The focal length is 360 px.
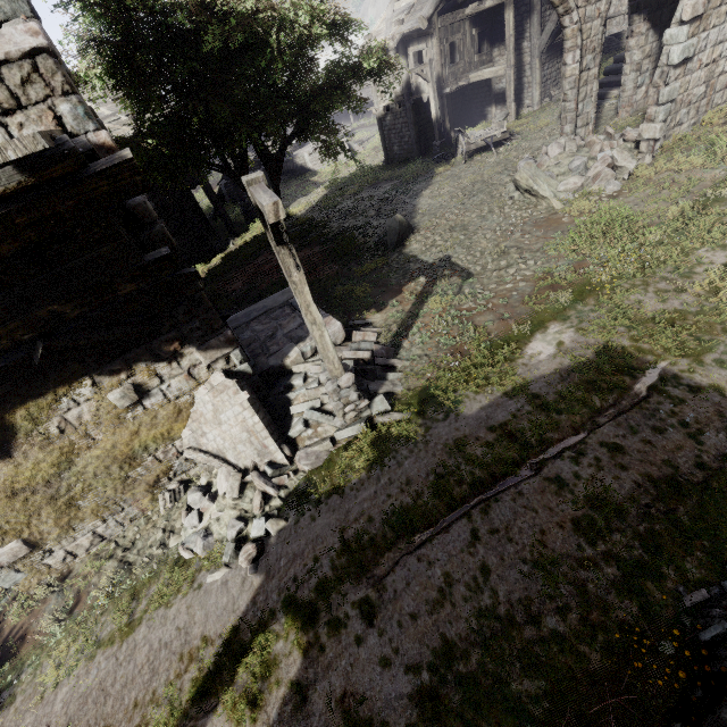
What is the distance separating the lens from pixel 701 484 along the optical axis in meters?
4.59

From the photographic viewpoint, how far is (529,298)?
839 cm

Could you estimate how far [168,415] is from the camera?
7.08 metres

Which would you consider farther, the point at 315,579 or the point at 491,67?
the point at 491,67

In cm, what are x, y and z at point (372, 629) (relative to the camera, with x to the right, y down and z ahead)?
(11, 346, 472)

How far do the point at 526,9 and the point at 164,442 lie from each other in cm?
2596

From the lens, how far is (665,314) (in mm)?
6617

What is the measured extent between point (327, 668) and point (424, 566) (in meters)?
1.72

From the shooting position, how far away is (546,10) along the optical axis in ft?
62.1

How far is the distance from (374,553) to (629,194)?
1101cm

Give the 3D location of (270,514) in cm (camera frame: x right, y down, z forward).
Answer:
(-164, 267, 644)

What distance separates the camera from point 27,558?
6918 mm

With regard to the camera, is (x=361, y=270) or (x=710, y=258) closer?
(x=710, y=258)

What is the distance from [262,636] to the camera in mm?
5102

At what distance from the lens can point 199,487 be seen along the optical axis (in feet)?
23.7

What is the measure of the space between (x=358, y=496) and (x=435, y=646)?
7.63 feet

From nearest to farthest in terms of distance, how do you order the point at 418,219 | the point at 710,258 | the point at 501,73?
the point at 710,258
the point at 418,219
the point at 501,73

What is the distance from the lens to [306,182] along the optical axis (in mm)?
29797

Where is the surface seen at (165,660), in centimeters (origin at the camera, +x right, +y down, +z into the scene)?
(-289, 433, 530)

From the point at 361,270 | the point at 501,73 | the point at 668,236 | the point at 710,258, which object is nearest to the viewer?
the point at 710,258

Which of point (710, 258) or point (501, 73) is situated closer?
point (710, 258)

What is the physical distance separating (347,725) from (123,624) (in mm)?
4156

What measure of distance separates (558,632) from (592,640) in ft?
1.08
